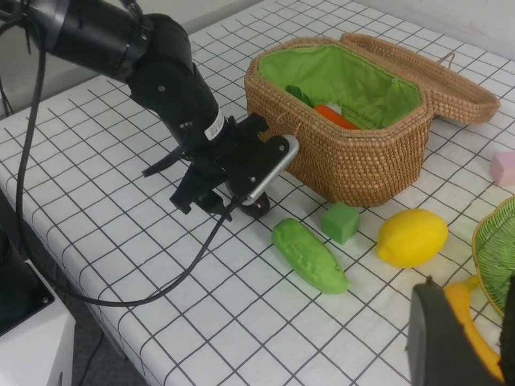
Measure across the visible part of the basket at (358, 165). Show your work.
True size ≈ 26.0 cm
Opposite edges: (309, 38), (420, 169)
Apparent size = √((420 − 309)² + (169 − 38)²) = 172 px
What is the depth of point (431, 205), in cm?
66.6
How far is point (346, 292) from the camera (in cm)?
58.0
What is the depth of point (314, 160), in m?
0.658
